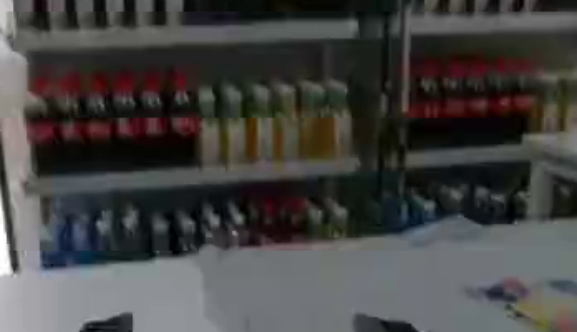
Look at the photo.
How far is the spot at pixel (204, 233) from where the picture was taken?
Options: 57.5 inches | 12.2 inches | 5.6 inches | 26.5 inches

57.5 inches

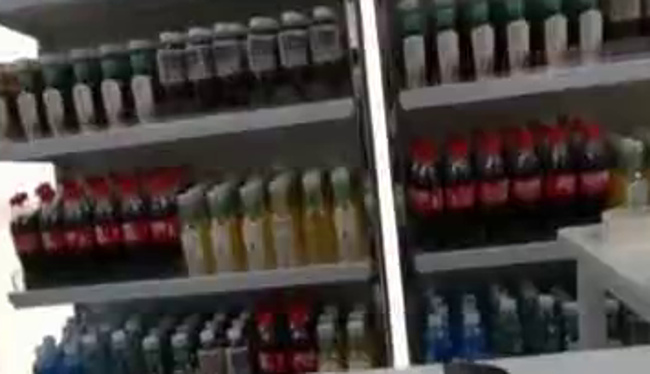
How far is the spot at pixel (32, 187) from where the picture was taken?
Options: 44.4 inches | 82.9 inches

82.9 inches

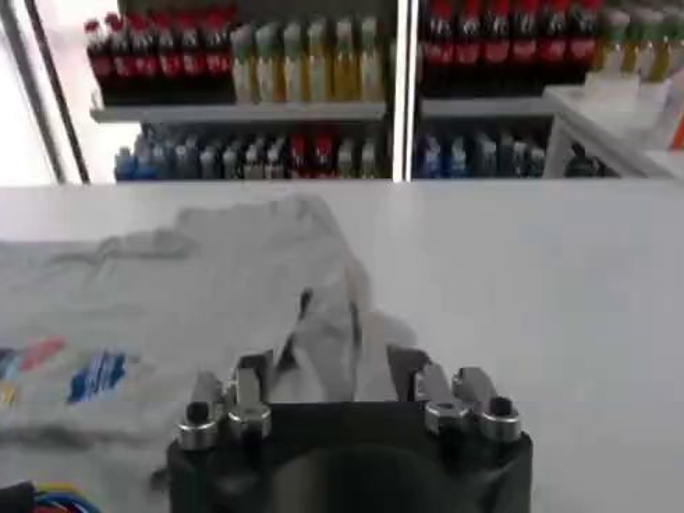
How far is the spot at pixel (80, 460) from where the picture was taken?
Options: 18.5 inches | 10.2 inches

10.2 inches

